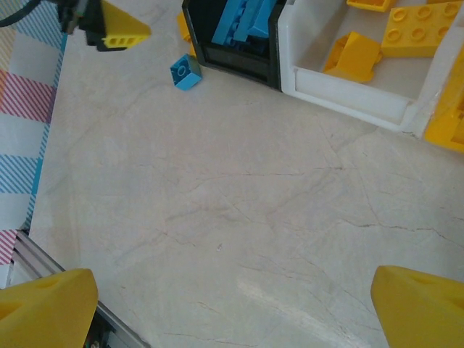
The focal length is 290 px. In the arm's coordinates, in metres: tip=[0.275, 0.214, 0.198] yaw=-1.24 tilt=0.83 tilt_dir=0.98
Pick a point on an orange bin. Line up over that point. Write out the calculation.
Orange bin: pixel (449, 123)
Going straight down, the gripper lands at: (352, 244)
Offset right in the picture ≈ 0.074 m
Offset up in the picture ≈ 0.080 m
Picture right, in the arm's axes = (cos(yaw), sin(yaw)) = (cos(-1.24), sin(-1.24)) = (0.325, -0.946)
Picture up, in the arm's axes = (-sin(yaw), cos(yaw)) = (0.946, 0.325)
Move = offset right × picture right + offset up × picture up = 0.074 × (0.325, -0.946) + 0.080 × (0.946, 0.325) = (0.100, -0.044) m
New position = tip + move = (0.275, 0.214) + (0.100, -0.044) = (0.375, 0.170) m
Distance to move = √(0.100² + (-0.044)²) = 0.109 m
Already lined up (within 0.02 m)? 0.109 ≥ 0.02, so no
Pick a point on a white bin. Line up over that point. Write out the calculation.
White bin: pixel (348, 98)
Going straight down, the gripper lands at: (352, 244)
Offset right in the picture ≈ 0.015 m
Offset up in the picture ≈ 0.113 m
Picture right, in the arm's axes = (cos(yaw), sin(yaw)) = (cos(-1.24), sin(-1.24)) = (0.325, -0.946)
Picture up, in the arm's axes = (-sin(yaw), cos(yaw)) = (0.946, 0.325)
Move = offset right × picture right + offset up × picture up = 0.015 × (0.325, -0.946) + 0.113 × (0.946, 0.325) = (0.112, 0.023) m
New position = tip + move = (0.275, 0.214) + (0.112, 0.023) = (0.387, 0.237) m
Distance to move = √(0.112² + 0.023²) = 0.114 m
Already lined up (within 0.02 m)? 0.114 ≥ 0.02, so no
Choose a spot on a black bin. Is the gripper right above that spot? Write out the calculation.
Black bin: pixel (235, 54)
Going straight down, the gripper lands at: (352, 244)
Offset right in the picture ≈ -0.085 m
Offset up in the picture ≈ 0.185 m
Picture right, in the arm's axes = (cos(yaw), sin(yaw)) = (cos(-1.24), sin(-1.24)) = (0.325, -0.946)
Picture up, in the arm's axes = (-sin(yaw), cos(yaw)) = (0.946, 0.325)
Move = offset right × picture right + offset up × picture up = -0.085 × (0.325, -0.946) + 0.185 × (0.946, 0.325) = (0.147, 0.141) m
New position = tip + move = (0.275, 0.214) + (0.147, 0.141) = (0.422, 0.355) m
Distance to move = √(0.147² + 0.141²) = 0.204 m
Lined up (within 0.02 m)? 0.204 ≥ 0.02, so no
